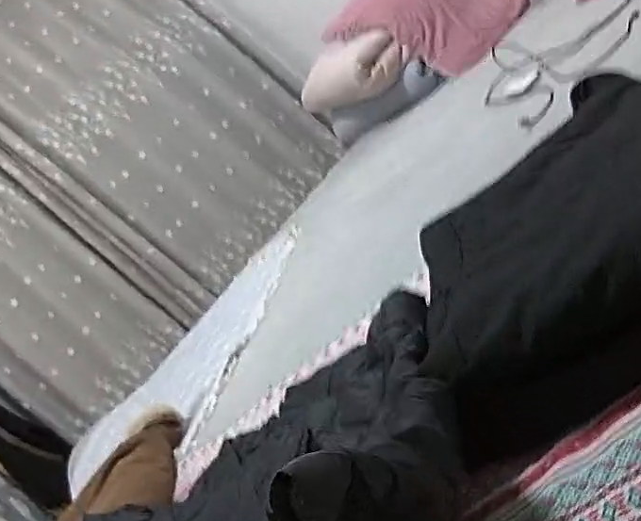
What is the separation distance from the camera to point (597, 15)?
40.89 inches

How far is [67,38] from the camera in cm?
251.8

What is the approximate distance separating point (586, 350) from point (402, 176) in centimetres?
90.9

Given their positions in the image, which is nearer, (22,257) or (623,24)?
(623,24)

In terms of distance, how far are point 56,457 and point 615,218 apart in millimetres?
2408

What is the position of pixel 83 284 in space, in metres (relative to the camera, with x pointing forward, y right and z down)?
(2.437, -1.039, 0.073)

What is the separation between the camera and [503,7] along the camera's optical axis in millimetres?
1591

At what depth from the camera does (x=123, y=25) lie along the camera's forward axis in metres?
2.621

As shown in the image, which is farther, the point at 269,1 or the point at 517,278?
the point at 269,1

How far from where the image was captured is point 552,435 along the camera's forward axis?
34.8 centimetres

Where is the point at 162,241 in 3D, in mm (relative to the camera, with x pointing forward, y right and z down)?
(2584, -706, -100)

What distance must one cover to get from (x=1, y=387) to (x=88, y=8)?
6.110 feet

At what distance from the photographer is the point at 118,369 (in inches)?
95.77

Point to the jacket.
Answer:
(377, 410)

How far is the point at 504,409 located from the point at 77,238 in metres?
2.424

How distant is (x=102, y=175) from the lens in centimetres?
252.3

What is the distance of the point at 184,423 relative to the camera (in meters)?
1.042

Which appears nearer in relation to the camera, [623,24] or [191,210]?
[623,24]
